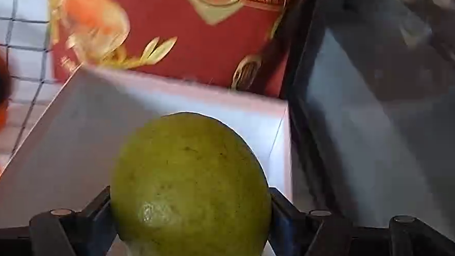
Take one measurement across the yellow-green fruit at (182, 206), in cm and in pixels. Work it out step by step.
Physical size: about 4.8 cm
Opposite edges: (113, 212), (269, 200)
Size in pixels = sqrt((269 - 113)^2 + (212 - 200)^2) = 156 px
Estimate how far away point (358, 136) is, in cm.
27.6
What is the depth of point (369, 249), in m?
0.082
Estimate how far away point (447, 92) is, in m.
0.245
